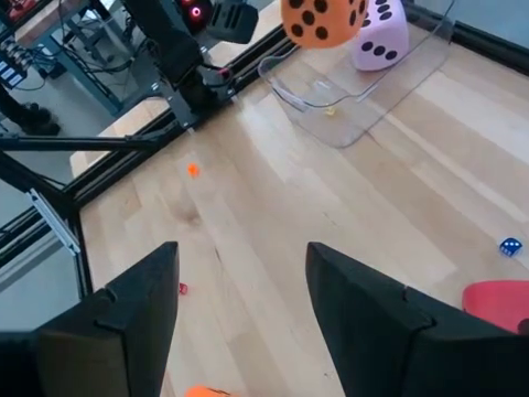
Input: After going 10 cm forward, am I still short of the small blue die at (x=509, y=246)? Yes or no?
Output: Yes
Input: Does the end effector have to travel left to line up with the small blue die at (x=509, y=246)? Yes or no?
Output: No
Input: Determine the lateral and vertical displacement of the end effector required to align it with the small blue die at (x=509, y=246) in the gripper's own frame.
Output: Right 30.2 cm; down 12.5 cm
